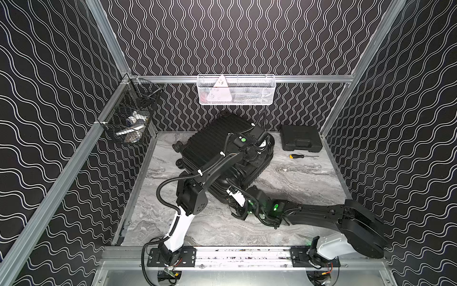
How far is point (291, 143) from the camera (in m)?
1.093
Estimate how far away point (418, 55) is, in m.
0.623
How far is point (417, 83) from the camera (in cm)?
61.8
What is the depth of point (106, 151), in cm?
79.3
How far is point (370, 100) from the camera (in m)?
0.847
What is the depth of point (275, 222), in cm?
60.2
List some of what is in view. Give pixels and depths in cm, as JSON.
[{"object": "black wire mesh basket", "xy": [127, 119], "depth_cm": 85.5}, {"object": "yellow black handled screwdriver", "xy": [292, 156], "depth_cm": 107.7}, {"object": "black plastic tool case", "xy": [304, 138], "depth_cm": 112.6}]
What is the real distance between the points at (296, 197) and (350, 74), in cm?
71.4
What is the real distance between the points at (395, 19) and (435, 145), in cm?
55.3
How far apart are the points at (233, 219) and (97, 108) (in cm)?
76.9
